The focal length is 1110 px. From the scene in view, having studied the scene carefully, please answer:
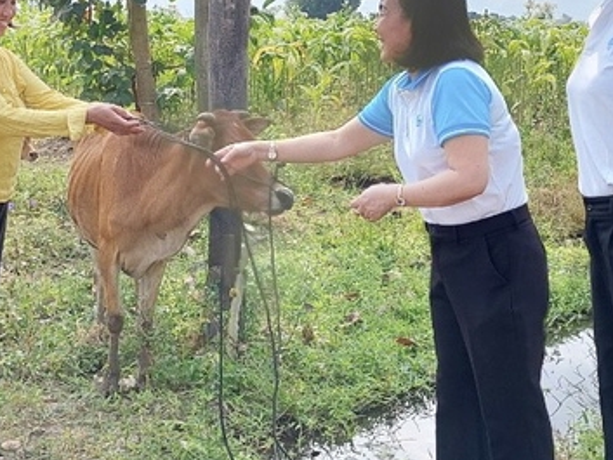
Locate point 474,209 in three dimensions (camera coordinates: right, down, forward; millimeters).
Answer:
(531, -67, 3515)

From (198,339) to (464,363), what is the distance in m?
2.60

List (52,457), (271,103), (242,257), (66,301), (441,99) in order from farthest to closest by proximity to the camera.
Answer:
1. (271,103)
2. (66,301)
3. (242,257)
4. (52,457)
5. (441,99)

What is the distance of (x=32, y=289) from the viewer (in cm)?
713

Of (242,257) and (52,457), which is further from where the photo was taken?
(242,257)

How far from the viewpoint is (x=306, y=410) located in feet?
17.9

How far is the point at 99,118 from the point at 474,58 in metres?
1.62

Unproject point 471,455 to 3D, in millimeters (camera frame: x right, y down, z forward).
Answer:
(569, 779, 3888)

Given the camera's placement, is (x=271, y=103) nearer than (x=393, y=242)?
No

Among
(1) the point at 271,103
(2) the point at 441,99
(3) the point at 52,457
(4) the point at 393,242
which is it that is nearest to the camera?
(2) the point at 441,99

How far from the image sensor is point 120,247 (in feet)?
18.3

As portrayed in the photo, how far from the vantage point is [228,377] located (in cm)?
573

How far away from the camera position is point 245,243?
163 inches

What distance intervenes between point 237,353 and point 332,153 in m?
2.33

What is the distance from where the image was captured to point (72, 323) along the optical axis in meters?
6.52

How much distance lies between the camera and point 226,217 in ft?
19.4

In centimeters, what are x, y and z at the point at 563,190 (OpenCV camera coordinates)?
(237, -37, 1029)

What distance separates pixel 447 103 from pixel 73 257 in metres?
5.16

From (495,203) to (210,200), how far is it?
2.20 metres

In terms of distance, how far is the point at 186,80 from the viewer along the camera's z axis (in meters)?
7.15

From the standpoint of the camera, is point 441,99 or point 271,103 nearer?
point 441,99

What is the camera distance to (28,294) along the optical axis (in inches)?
275

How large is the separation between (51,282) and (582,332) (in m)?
3.54
